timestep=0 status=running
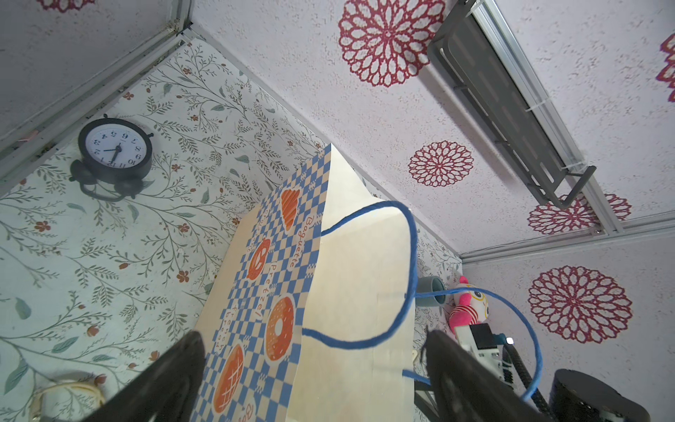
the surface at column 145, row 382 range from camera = 2.4 inches
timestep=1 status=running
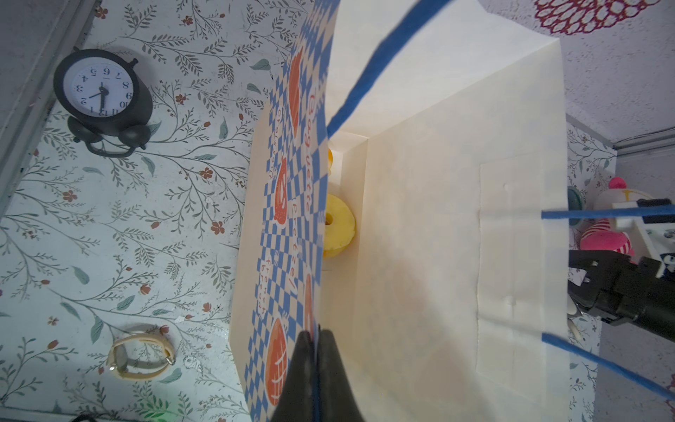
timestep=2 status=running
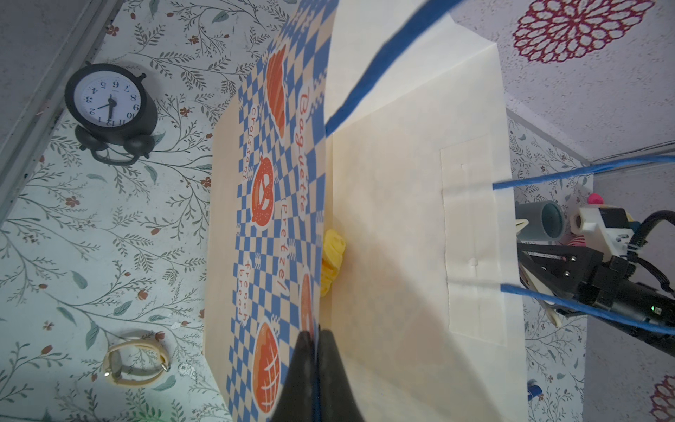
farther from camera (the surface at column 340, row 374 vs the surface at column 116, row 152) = the surface at column 116, row 152
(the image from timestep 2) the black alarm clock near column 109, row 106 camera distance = 11.9 inches
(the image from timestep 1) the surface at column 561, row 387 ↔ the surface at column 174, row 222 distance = 15.7 inches
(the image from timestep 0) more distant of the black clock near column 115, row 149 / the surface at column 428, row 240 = the surface at column 428, row 240
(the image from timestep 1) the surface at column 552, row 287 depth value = 6.0 inches
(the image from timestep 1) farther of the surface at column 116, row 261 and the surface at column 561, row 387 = the surface at column 116, row 261
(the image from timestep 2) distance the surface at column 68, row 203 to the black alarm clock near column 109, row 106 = 5.1 inches
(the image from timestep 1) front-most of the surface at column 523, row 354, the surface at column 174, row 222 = the surface at column 523, row 354
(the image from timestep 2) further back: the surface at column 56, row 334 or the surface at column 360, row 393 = the surface at column 56, row 334
